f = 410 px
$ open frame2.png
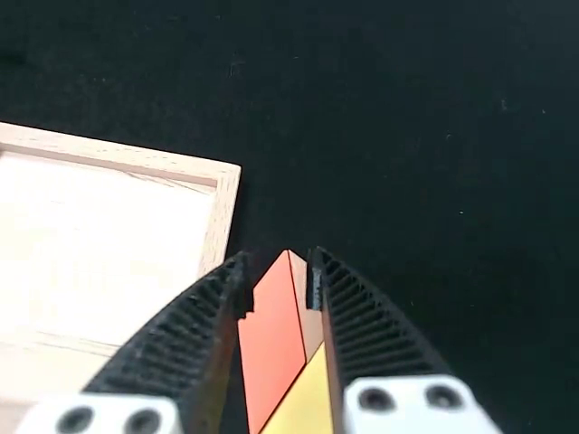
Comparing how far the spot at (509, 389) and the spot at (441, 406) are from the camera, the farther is the spot at (509, 389).
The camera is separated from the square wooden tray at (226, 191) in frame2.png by 8 inches.
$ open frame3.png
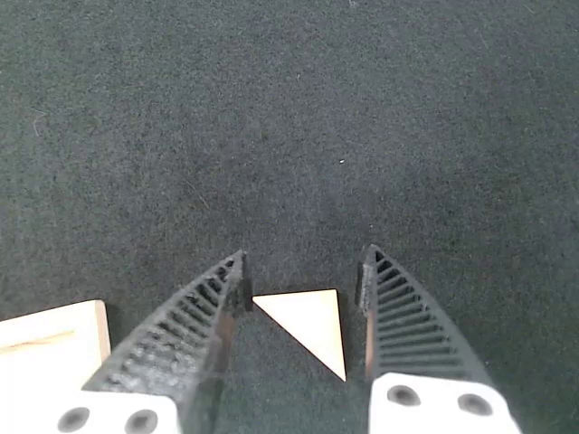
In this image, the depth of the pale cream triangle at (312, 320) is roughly 7 inches.
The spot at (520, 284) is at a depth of 7 inches.
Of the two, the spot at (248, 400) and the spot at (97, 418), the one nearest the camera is the spot at (97, 418).
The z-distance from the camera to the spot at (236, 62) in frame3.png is 8 inches.
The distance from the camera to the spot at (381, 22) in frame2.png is 11 inches.
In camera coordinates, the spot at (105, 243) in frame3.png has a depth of 7 inches.
